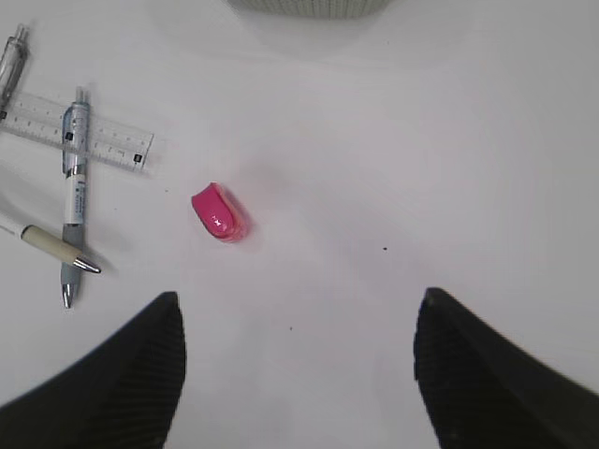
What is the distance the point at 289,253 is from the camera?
0.307 m

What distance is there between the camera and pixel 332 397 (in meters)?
0.298

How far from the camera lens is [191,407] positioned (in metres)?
0.304

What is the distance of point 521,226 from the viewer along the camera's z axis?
29.7cm

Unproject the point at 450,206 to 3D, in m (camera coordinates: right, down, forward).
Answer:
(0.098, -0.001, 0.301)

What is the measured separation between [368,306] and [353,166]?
0.093 metres

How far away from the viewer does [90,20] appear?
1.079 ft

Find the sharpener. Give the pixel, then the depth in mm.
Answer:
(220, 213), 276 mm

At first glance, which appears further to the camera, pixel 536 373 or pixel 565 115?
pixel 565 115

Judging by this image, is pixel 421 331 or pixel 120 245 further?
pixel 120 245

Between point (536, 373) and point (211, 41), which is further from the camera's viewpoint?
point (211, 41)

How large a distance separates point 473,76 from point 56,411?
0.305m

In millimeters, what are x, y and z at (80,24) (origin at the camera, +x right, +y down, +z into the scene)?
(-156, -130, 329)

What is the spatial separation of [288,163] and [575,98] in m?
0.191

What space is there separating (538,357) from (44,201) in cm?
34.3

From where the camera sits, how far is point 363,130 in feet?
1.016

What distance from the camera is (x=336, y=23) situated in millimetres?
316

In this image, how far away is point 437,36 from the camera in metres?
0.311
